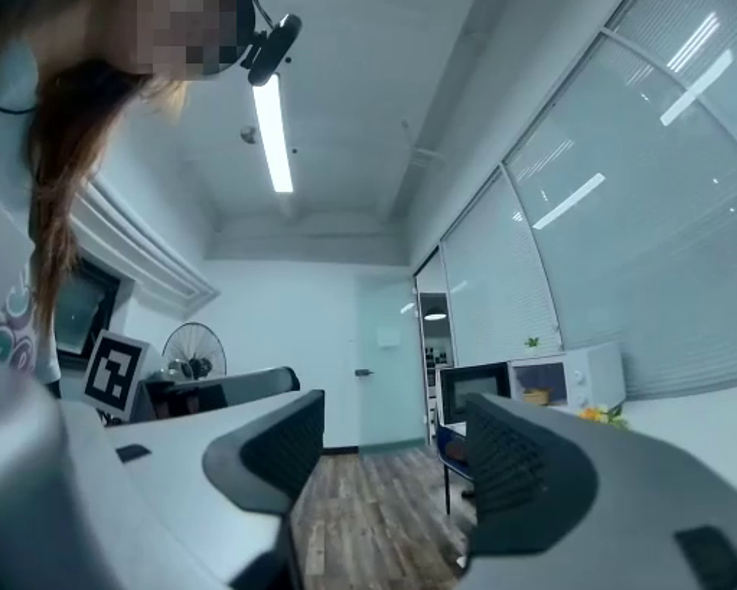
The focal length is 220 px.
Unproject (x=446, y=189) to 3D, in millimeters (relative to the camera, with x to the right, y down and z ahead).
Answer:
(799, -1098, 2026)

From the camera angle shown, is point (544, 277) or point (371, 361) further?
point (371, 361)

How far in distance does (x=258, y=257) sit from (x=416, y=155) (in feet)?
8.243

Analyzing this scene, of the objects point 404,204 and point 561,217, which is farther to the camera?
point 404,204

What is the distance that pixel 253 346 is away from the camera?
2.609 metres

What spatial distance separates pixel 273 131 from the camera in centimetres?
140.8

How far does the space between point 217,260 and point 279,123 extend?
235.7 centimetres

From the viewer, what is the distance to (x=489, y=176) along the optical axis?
4.435ft

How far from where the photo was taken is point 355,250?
315.5cm

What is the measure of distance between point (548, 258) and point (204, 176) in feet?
12.078

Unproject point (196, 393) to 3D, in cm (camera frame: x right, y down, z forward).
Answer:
(-13.2, 7.5, 13.8)

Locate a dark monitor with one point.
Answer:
(472, 390)

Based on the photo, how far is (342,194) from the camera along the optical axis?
2.948 meters

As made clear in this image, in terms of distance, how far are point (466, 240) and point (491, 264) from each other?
16.53 inches

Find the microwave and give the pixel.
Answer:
(589, 377)

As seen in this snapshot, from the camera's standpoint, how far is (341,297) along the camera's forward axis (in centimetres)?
290.2

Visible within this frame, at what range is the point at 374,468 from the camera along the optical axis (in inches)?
76.66

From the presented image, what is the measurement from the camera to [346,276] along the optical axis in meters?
3.007

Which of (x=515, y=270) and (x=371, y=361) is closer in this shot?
(x=515, y=270)
